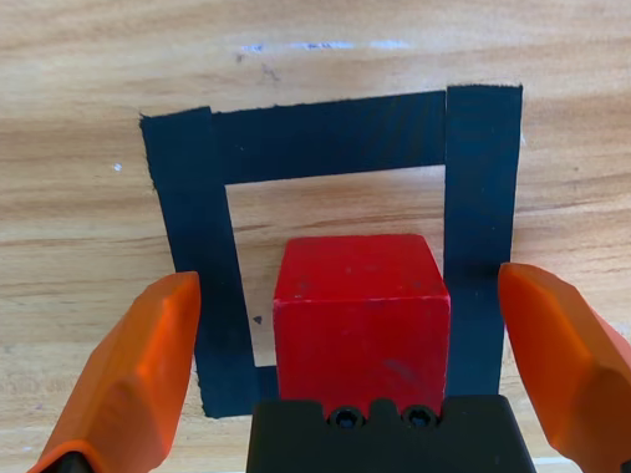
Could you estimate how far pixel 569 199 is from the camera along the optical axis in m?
0.139

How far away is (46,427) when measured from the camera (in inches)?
6.88

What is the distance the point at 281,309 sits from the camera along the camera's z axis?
10.7 centimetres

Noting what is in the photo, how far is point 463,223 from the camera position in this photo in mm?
143

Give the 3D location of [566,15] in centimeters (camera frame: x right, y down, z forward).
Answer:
(6.3, -5.5, 12.3)

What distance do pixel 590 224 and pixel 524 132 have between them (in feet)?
0.115

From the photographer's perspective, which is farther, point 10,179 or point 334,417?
point 10,179

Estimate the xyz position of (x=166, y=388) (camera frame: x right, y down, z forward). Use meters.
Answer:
(-0.033, 0.033, 0.106)

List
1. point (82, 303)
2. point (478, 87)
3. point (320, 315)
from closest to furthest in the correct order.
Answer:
point (320, 315), point (478, 87), point (82, 303)

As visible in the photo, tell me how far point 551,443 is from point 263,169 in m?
0.099

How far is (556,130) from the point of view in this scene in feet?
0.434

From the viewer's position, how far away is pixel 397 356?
109 mm

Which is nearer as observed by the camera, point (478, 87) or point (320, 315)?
point (320, 315)

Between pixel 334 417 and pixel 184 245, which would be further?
pixel 184 245

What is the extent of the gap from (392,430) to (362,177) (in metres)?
0.081

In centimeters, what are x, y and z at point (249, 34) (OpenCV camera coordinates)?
(-1.7, -5.1, 12.7)

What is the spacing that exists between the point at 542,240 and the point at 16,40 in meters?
0.154

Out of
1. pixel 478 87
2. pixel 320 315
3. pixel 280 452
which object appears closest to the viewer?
pixel 280 452

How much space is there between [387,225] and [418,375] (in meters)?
0.048

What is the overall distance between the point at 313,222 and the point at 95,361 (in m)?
0.070

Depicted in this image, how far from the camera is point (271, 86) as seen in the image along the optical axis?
0.131m

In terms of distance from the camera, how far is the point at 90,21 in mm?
127

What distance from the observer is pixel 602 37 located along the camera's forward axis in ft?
0.407
